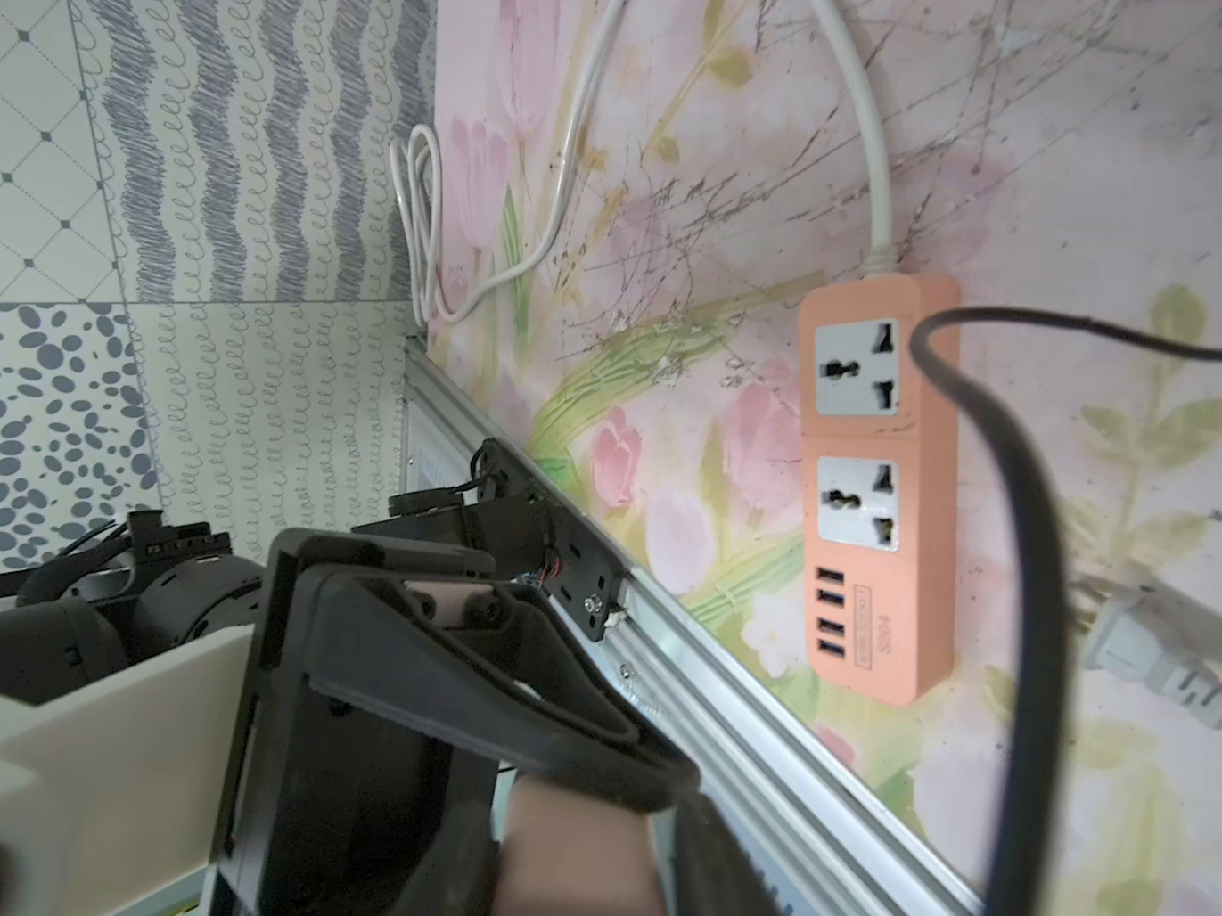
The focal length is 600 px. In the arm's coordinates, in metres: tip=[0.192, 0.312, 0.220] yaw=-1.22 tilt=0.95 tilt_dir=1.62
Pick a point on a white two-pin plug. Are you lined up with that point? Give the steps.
White two-pin plug: pixel (1147, 655)
Going straight down, the gripper lands at: (650, 788)
Error right in the picture ≈ 0.034 m
Error up in the picture ≈ -0.017 m, ignoring height (the point only appears above the landing spot because of the viewpoint)
Picture right, in the arm's axes = (cos(yaw), sin(yaw)) = (cos(-1.22), sin(-1.22)) = (0.344, -0.939)
Picture up, in the arm's axes = (-sin(yaw), cos(yaw)) = (0.939, 0.344)
Move = error right × picture right + error up × picture up = 0.034 × (0.344, -0.939) + (-0.017) × (0.939, 0.344) = (-0.004, -0.038) m
New position = tip + move = (0.192, 0.312) + (-0.004, -0.038) = (0.188, 0.274) m
Length of the move = √((-0.004)² + (-0.038)²) = 0.038 m
Lined up (within 0.02 m)? 0.038 ≥ 0.02, so no
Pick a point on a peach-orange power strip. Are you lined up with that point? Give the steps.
Peach-orange power strip: pixel (877, 484)
Going straight down, the gripper lands at: (650, 788)
Error right in the picture ≈ -0.050 m, ignoring height (the point only appears right of the landing spot because of the viewpoint)
Error up in the picture ≈ 0.021 m
Picture right, in the arm's axes = (cos(yaw), sin(yaw)) = (cos(-1.22), sin(-1.22)) = (0.344, -0.939)
Picture up, in the arm's axes = (-sin(yaw), cos(yaw)) = (0.939, 0.344)
Move = error right × picture right + error up × picture up = -0.050 × (0.344, -0.939) + 0.021 × (0.939, 0.344) = (0.003, 0.054) m
New position = tip + move = (0.192, 0.312) + (0.003, 0.054) = (0.195, 0.366) m
Length of the move = √(0.003² + 0.054²) = 0.054 m
Lined up (within 0.02 m)? 0.054 ≥ 0.02, so no
